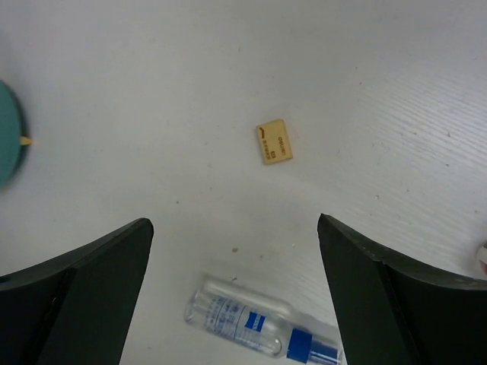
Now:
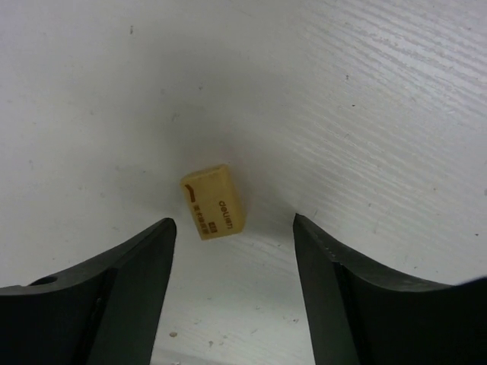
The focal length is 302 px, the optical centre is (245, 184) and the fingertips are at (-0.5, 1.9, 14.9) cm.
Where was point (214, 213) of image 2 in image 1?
[274, 145]
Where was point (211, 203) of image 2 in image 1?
[274, 138]
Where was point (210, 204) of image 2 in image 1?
[273, 139]
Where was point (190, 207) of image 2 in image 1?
[261, 142]
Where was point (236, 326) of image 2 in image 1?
[281, 242]
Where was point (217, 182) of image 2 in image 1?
[277, 126]
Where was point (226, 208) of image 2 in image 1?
[282, 141]
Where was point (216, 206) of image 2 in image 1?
[276, 140]
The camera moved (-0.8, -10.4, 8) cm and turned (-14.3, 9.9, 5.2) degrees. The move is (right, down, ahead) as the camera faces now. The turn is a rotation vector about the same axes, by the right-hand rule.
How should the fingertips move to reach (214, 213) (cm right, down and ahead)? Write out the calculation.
In image 1: (274, 145)
Lens distortion: small
Corrected for the turn = (274, 145) rotated by (14.3, -9.9, -5.2) degrees = (214, 64)
Shift in y = 64 - 213 = -149 px
Pixels from centre = 64 - 184 = -120 px
Depth = (focal length · move down - pixels from centre · move ahead) / shift = (302 · (-10.4) - (-120) · 8) / (-149) = (-3140.8 - (-960)) / (-149) = -2180.8 / (-149) = 14.6 cm
Right of the camera = (x - centre x) · depth / focal length = (214 - 245) · 14.6 / 302 = -1.5 cm
Down from the camera = (y - centre y) · depth / focal length = (213 - 184) · 14.6 / 302 = 1.4 cm
Offset = (right, down, depth) - fingertips = (-1.5, 1.4, 14.6) - (-0.5, 1.9, 14.9) = (-1.0, -0.5, -0.3) cm
Between the fingers? yes
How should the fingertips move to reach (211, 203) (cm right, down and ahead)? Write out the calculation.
In image 1: (274, 138)
Lens distortion: small
Corrected for the turn = (274, 138) rotated by (14.3, -9.9, -5.2) degrees = (213, 56)
Shift in y = 56 - 203 = -147 px
Pixels from centre = 56 - 184 = -128 px
Depth = (focal length · move down - pixels from centre · move ahead) / shift = (302 · (-10.4) - (-128) · 8) / (-147) = (-3140.8 - (-1024)) / (-147) = -2116.8 / (-147) = 14.4 cm
Right of the camera = (x - centre x) · depth / focal length = (211 - 245) · 14.4 / 302 = -1.6 cm
Down from the camera = (y - centre y) · depth / focal length = (203 - 184) · 14.4 / 302 = 0.9 cm
Offset = (right, down, depth) - fingertips = (-1.6, 0.9, 14.4) - (-0.5, 1.9, 14.9) = (-1.1, -1.0, -0.5) cm
Between the fingers? maybe
